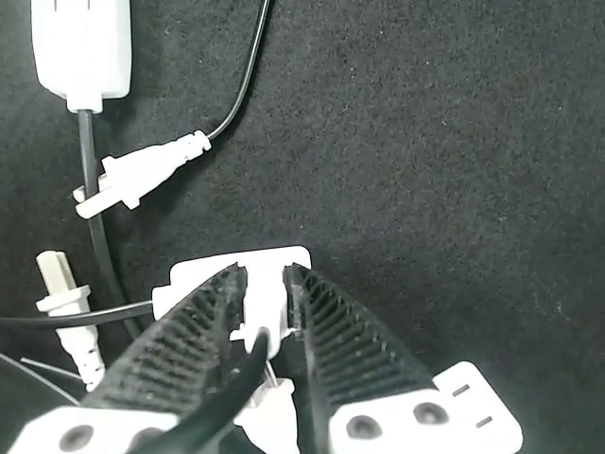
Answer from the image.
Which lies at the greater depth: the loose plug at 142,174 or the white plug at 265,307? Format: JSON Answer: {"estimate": "loose plug"}
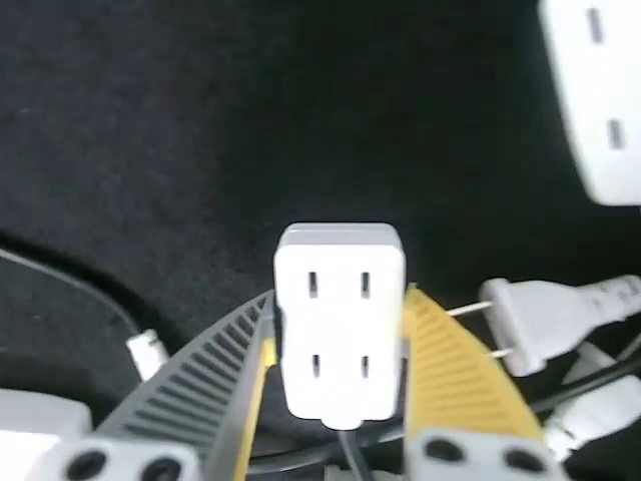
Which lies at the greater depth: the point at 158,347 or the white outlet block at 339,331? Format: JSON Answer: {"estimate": "point at 158,347"}
